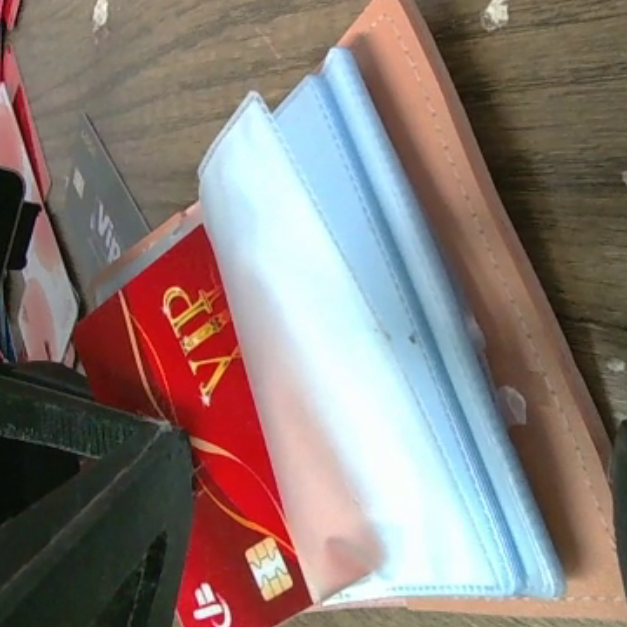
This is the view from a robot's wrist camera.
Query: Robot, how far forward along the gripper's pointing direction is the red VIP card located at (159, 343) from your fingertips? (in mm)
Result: About 60 millimetres, forward only.
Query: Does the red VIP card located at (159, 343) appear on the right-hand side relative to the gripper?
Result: no
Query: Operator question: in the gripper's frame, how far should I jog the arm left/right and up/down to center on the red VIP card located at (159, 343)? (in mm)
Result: You'd move 57 millimetres to the left and 22 millimetres down.
